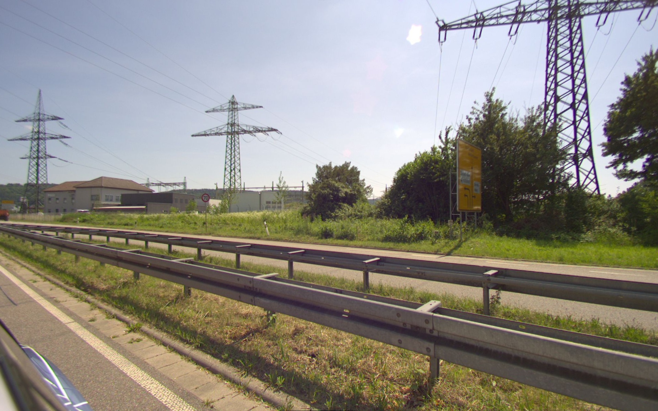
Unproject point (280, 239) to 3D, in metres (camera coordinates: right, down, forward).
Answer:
(-2.83, 2.22, 22.06)

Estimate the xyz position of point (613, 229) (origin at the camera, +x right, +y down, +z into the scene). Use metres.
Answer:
(14.50, 1.23, 17.09)

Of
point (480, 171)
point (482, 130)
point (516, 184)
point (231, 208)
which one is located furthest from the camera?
point (231, 208)

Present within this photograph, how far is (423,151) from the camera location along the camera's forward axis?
82.5 ft

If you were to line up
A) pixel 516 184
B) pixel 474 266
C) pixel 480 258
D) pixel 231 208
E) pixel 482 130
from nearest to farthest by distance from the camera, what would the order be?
pixel 474 266 < pixel 480 258 < pixel 482 130 < pixel 516 184 < pixel 231 208

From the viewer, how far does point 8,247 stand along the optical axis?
13244 millimetres

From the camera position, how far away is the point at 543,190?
817 inches

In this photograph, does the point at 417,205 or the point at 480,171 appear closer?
the point at 480,171

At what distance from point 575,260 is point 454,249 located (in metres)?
4.39

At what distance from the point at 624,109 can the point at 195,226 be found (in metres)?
35.8

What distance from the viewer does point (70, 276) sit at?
7.15 meters

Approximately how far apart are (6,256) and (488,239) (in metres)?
19.2

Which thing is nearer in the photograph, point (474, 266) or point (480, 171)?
point (474, 266)

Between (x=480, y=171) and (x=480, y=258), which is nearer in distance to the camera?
(x=480, y=258)

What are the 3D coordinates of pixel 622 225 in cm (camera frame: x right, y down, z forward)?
(1551, 109, 1776)

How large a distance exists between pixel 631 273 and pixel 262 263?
1110 cm

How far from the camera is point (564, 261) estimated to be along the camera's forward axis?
1254 centimetres

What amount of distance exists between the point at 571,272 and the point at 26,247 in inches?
743

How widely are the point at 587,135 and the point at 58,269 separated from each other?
103ft

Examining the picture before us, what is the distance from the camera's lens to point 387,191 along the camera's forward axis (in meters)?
29.0

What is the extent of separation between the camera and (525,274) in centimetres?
954

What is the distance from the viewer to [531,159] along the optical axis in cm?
2046

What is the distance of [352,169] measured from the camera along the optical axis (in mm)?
35968
